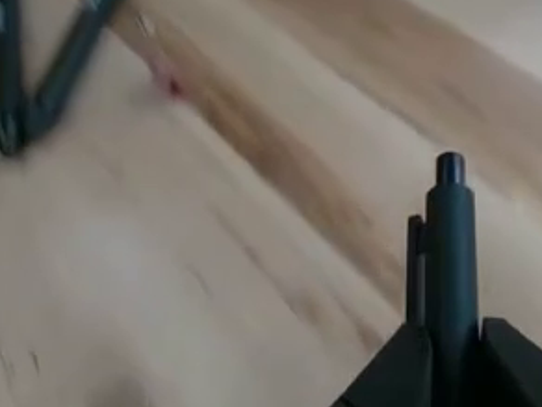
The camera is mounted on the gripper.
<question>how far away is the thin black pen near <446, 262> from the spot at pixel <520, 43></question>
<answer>About 0.12 metres apart.</answer>
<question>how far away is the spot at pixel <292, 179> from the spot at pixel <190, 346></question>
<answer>About 0.06 metres apart.</answer>
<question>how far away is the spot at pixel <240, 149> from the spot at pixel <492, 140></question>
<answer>About 0.08 metres apart.</answer>
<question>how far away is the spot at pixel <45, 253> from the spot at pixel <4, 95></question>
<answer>About 0.07 metres apart.</answer>
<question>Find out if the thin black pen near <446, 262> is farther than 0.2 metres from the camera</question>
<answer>no</answer>
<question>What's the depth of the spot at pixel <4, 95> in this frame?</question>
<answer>Looks like 0.22 metres.</answer>
